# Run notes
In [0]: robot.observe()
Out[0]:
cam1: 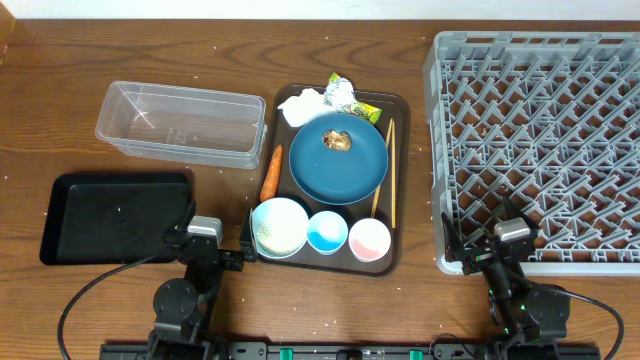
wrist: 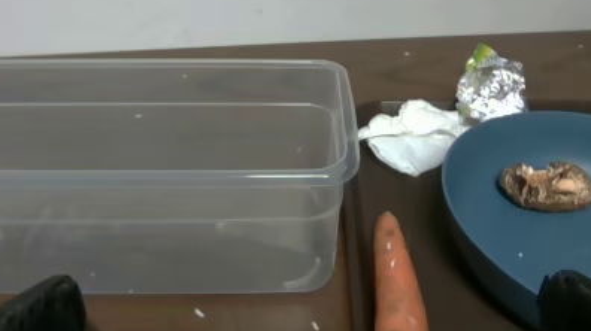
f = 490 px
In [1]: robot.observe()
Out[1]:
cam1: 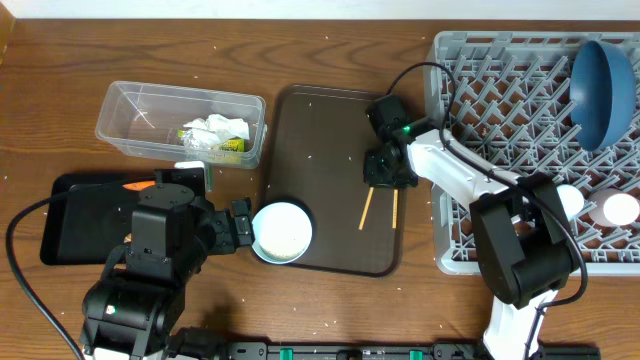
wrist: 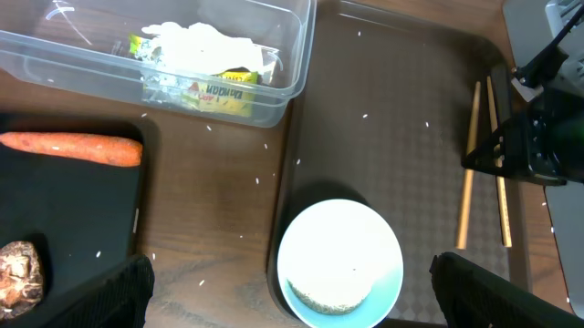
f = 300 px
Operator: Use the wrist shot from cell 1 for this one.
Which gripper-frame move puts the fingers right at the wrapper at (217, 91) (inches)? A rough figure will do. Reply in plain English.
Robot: Should be 3 in left, 0 in up and 8 in forward.
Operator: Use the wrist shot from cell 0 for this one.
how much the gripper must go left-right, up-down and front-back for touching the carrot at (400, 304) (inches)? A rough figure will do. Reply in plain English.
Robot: Move the gripper 2 in right, 5 in down and 4 in forward.
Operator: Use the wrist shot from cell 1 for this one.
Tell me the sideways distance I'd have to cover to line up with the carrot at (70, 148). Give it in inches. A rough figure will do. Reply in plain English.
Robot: That's 9 in left.
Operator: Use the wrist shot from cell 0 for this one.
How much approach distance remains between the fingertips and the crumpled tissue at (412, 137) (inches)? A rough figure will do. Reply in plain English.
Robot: 11 in ahead.
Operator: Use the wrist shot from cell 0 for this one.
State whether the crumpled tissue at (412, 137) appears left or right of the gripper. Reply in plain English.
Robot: The crumpled tissue at (412, 137)? right.
